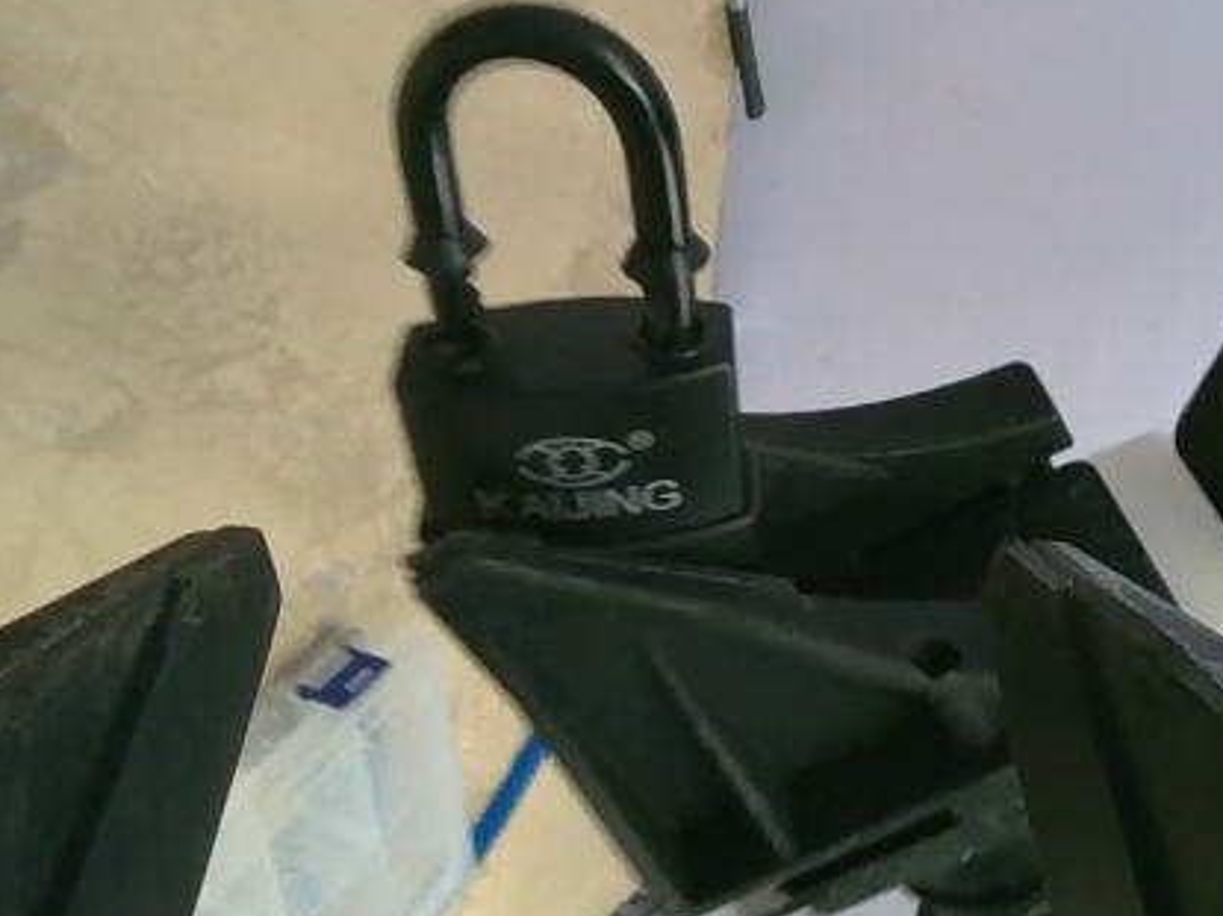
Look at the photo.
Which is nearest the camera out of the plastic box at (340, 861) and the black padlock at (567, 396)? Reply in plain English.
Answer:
Between the plastic box at (340, 861) and the black padlock at (567, 396), the one more in the foreground is the black padlock.
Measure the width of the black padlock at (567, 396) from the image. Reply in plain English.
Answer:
The true width of the black padlock at (567, 396) is 0.041 m.
